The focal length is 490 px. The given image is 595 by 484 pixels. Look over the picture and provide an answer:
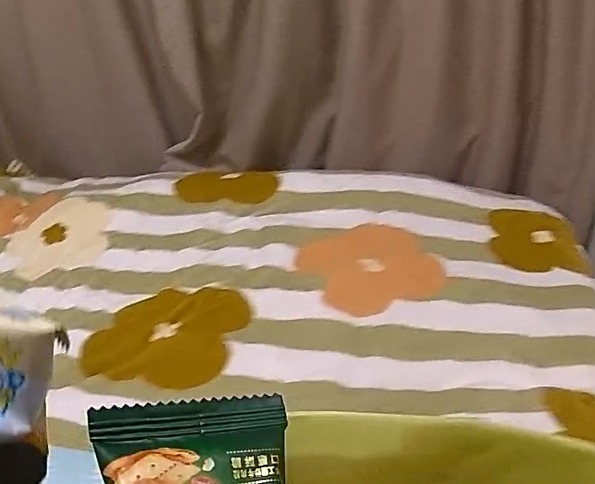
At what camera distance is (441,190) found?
48.67 inches

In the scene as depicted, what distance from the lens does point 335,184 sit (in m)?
1.238

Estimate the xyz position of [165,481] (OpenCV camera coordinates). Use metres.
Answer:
(-0.030, 0.055, 0.101)

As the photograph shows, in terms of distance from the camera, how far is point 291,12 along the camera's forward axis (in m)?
1.196

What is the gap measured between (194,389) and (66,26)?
117.4cm

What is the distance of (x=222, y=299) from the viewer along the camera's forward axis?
2.964ft

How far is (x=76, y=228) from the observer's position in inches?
44.59

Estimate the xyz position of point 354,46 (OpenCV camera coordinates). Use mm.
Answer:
(167, -526, 1238)

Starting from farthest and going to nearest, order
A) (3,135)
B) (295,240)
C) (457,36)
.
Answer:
(3,135) > (457,36) > (295,240)

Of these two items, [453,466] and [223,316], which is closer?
[453,466]

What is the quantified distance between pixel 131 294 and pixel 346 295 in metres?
0.417

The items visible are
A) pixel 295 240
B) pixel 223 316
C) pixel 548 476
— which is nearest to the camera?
pixel 548 476

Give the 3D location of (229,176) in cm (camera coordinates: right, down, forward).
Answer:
(-17.6, -17.8, 131.6)

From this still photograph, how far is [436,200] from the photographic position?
1.193m

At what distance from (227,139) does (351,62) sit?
43.4 centimetres

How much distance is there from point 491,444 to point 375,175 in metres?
1.036

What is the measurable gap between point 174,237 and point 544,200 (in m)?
1.056

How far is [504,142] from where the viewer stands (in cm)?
133.2

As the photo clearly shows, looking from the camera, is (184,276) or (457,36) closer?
(184,276)

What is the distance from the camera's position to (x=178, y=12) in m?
1.122

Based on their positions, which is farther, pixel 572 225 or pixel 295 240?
pixel 572 225

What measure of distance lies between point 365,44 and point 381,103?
18.0cm

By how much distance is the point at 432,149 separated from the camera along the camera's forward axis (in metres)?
1.397
